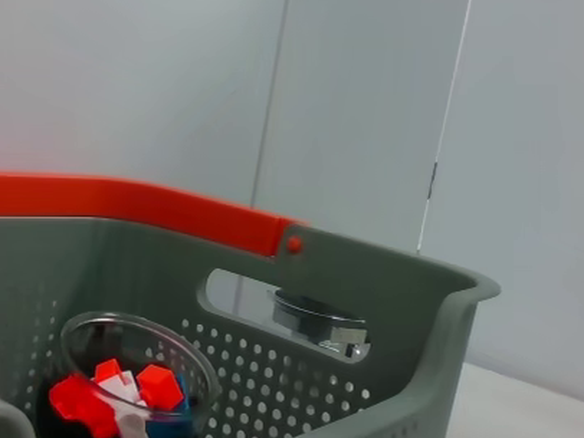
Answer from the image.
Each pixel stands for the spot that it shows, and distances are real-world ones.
Next, the distance between pixel (357, 322) and pixel (72, 109).
=> 9.7 inches
Next, the distance between pixel (308, 322) and pixel (163, 289).
=> 5.8 inches
Next, the distance between pixel (438, 243) and pixel (488, 366).
=> 5.8 inches
Which of these two is further from the camera: pixel (357, 322), pixel (163, 289)?
=> Pixel (357, 322)
What depth would a depth sensor at the camera report for pixel (488, 366)?
=> 38.6 inches
Please tell me whether pixel (409, 23) or pixel (308, 322) is farther from the camera.
=> Pixel (409, 23)
Depth estimate for pixel (72, 109), please.
=> 20.1 inches
